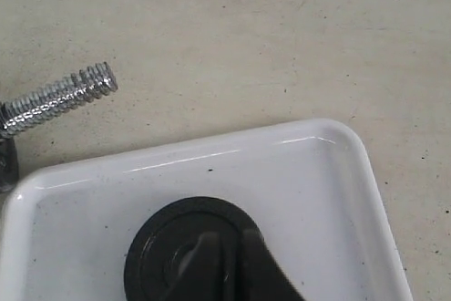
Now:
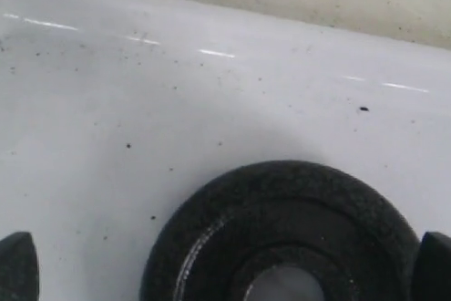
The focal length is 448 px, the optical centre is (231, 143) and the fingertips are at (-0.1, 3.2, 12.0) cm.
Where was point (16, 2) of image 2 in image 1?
[41, 182]
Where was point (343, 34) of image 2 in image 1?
[188, 141]
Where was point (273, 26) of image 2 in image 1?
[157, 150]
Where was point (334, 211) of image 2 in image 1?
[203, 212]
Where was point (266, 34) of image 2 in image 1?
[154, 154]
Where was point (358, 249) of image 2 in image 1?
[219, 224]
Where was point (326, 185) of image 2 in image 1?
[195, 203]
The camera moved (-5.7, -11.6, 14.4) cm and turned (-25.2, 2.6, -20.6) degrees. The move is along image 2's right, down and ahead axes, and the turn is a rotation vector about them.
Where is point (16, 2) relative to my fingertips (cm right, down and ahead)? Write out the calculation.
Match in image 1: (41, 182)
Lens distortion: small
Corrected for the turn = (41, 182) rotated by (25.2, -2.6, 20.6) degrees = (33, -104)
Disparity in y = -104 - 2 = -106 px
Pixels from centre = -104 - 143 = -247 px
Depth = (focal length · move down - pixels from centre · move ahead) / disparity = (448 · (-11.6) - (-247) · 14.4) / (-106) = (-5196.8 - (-3556.8)) / (-106) = -1640 / (-106) = 15.5 cm
Right of the camera ≈ -7.3 cm
Down from the camera ≈ -4.8 cm
Offset = (right, down, depth) - fingertips = (-7.3, -4.8, 15.5) - (-0.1, 3.2, 12.0) = (-7.2, -8.0, 3.5) cm
Would the fingertips close on that exact spot? no
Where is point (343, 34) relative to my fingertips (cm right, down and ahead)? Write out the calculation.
Match in image 1: (188, 141)
Lens distortion: small
Corrected for the turn = (188, 141) rotated by (25.2, -2.6, 20.6) degrees = (204, -88)
Disparity in x = 204 - 343 = -139 px
Pixels from centre = 204 - 231 = -27 px
Depth = (focal length · move right - pixels from centre · move ahead) / disparity = (448 · (-5.7) - (-27) · 14.4) / (-139) = (-2553.6 - (-388.8)) / (-139) = -2164.8 / (-139) = 15.6 cm
Right of the camera = (x - centre x) · depth / focal length = (343 - 231) · 15.6 / 448 = 3.9 cm
Down from the camera = (y - centre y) · depth / focal length = (34 - 143) · 15.6 / 448 = -3.8 cm
Offset = (right, down, depth) - fingertips = (3.9, -3.8, 15.6) - (-0.1, 3.2, 12.0) = (4.0, -7.0, 3.6) cm
Would the fingertips close on that exact spot? no
